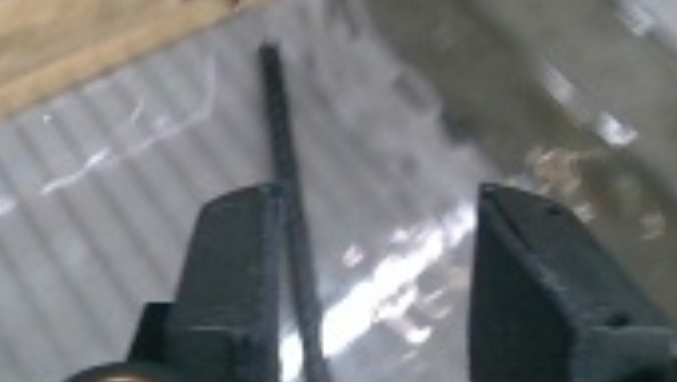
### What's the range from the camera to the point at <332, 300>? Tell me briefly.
Seen from the camera, the point at <332, 300> lies at a depth of 22.6 centimeters.

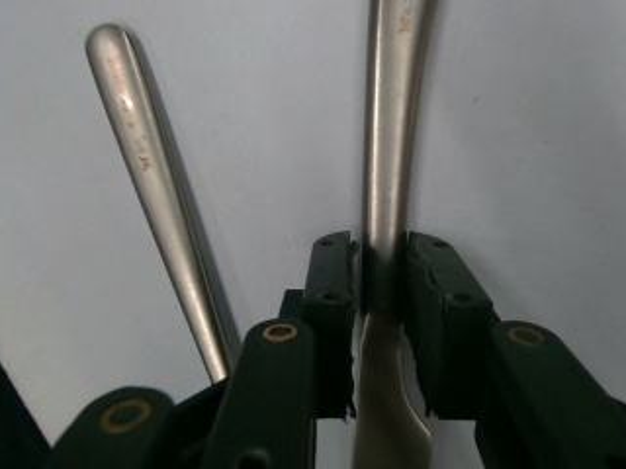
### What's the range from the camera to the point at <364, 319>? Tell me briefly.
Seen from the camera, the point at <364, 319> lies at a depth of 8.9 centimeters.

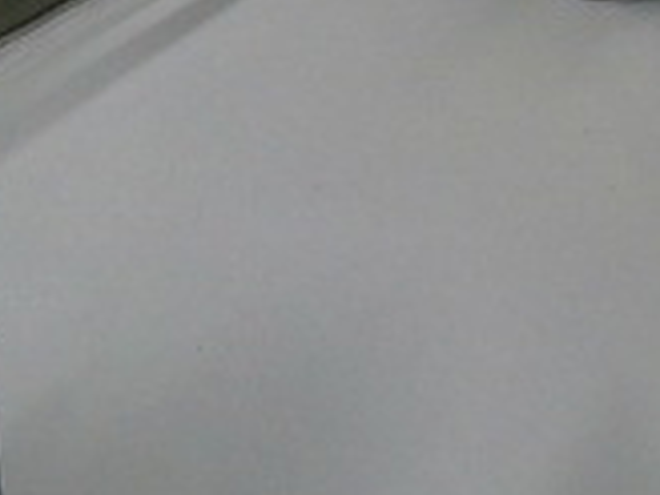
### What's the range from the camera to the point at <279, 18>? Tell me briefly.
Seen from the camera, the point at <279, 18> lies at a depth of 24.4 centimeters.

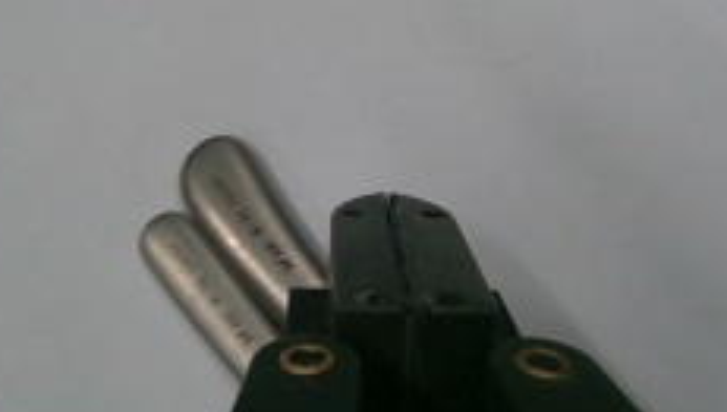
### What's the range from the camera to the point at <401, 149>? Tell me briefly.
Seen from the camera, the point at <401, 149> lies at a depth of 14.8 centimeters.

